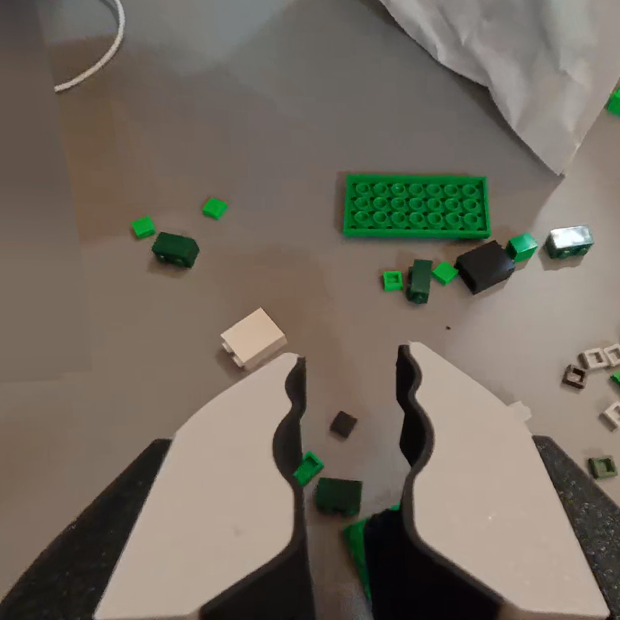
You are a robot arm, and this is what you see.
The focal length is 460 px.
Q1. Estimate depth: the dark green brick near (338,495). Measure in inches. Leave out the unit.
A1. 6.0

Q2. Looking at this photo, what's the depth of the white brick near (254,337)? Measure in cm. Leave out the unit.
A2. 18.7

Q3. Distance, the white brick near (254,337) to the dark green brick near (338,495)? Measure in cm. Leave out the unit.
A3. 7.0

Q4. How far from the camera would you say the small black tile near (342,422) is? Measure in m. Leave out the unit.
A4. 0.169

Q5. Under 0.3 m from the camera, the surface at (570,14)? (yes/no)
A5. Yes.

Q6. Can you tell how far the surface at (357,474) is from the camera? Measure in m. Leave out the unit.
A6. 0.162

